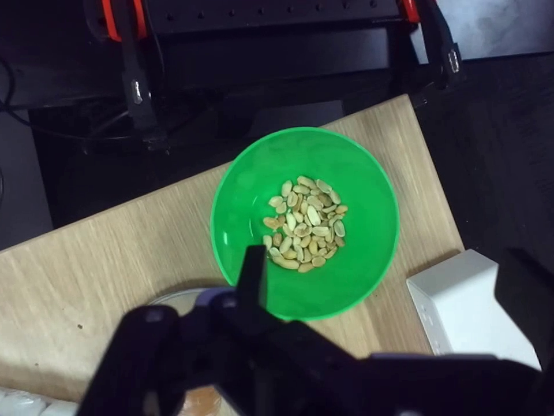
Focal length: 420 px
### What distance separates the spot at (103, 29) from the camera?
Approximately 13.8 inches

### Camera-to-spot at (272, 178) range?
Approximately 15.6 inches

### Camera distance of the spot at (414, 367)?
Approximately 3.5 inches

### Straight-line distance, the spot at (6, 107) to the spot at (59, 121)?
Approximately 2.0 inches

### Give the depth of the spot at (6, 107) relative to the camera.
Approximately 13.8 inches

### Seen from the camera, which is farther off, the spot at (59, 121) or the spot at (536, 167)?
The spot at (536, 167)

